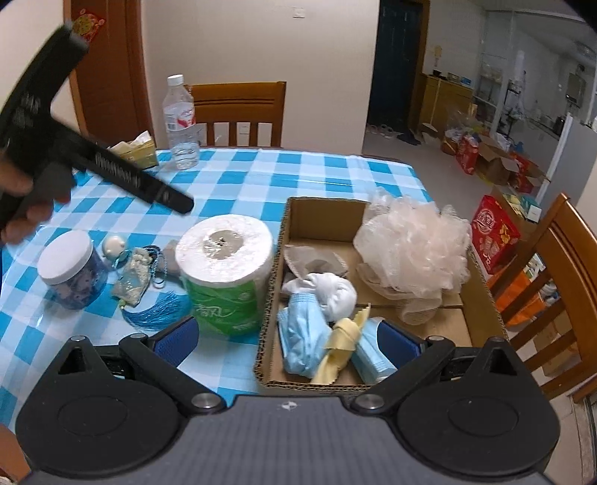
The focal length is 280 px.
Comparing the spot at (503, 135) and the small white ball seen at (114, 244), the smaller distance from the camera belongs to the small white ball seen at (114, 244).
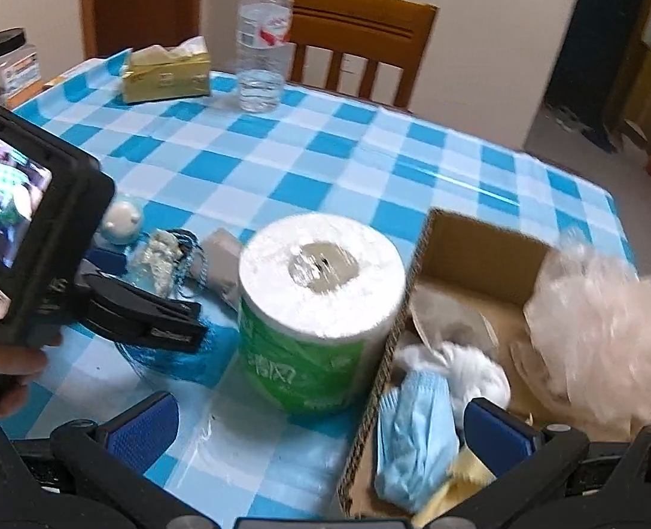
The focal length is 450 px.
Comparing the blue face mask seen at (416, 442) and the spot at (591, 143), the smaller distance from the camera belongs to the blue face mask seen at (416, 442).
